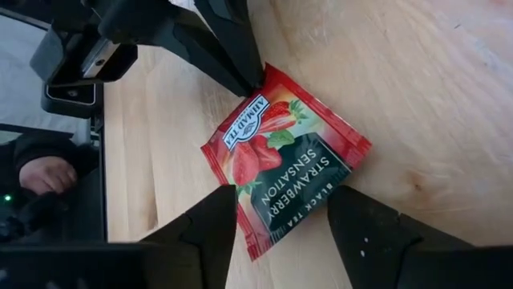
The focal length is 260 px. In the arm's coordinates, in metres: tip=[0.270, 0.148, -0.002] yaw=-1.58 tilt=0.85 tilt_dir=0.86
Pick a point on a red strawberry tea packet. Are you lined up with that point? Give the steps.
Red strawberry tea packet: at (284, 149)
Spot straight below the gripper: (291, 190)
Error right in the image ≈ -0.005 m
Error up in the image ≈ 0.019 m
Image right, in the arm's axes = (cos(yaw), sin(yaw)) = (cos(-1.58), sin(-1.58)) = (-0.009, -1.000)
Image up, in the arm's axes = (-sin(yaw), cos(yaw)) = (1.000, -0.009)
Move = error right × image right + error up × image up = -0.005 × (-0.009, -1.000) + 0.019 × (1.000, -0.009) = (0.019, 0.005) m
Goal = tip + move = (0.270, 0.148) + (0.019, 0.005) = (0.289, 0.153) m
Distance to move = √(0.019² + 0.005²) = 0.01965 m
Lined up (within 0.02 m)? 0.01965 < 0.02, so yes
